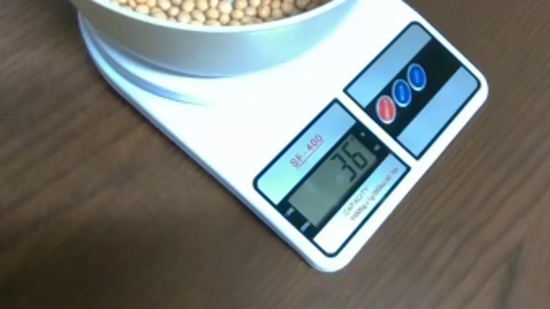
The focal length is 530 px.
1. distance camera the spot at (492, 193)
It's about 28.9 cm away.
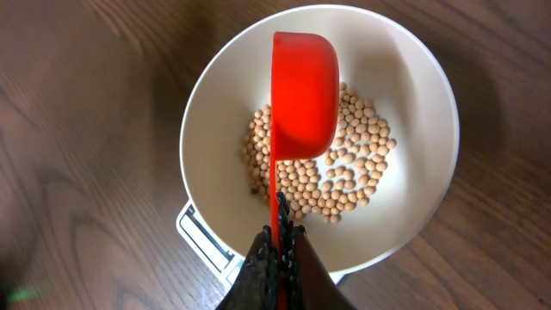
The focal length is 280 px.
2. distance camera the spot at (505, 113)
It's about 22.3 cm away.
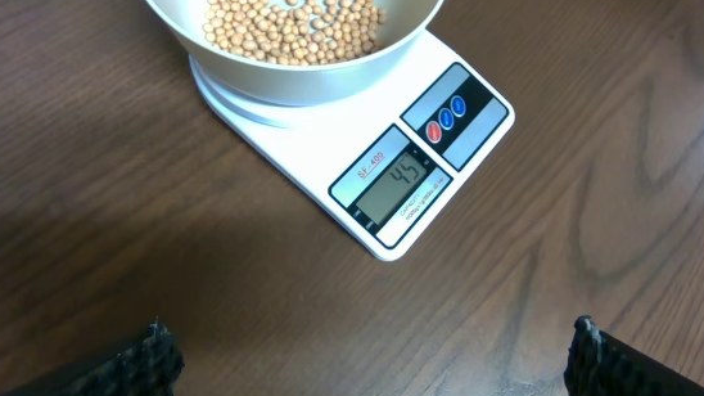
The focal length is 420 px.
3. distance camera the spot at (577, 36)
It's about 35.0 cm away.
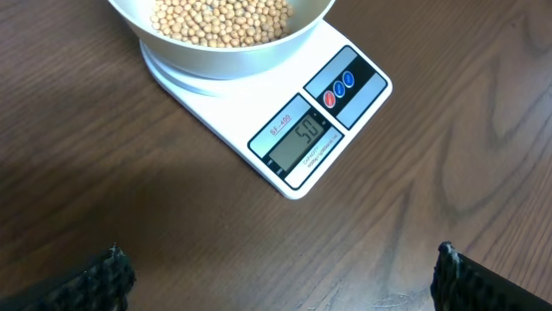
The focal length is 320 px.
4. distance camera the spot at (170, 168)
It's about 26.8 cm away.
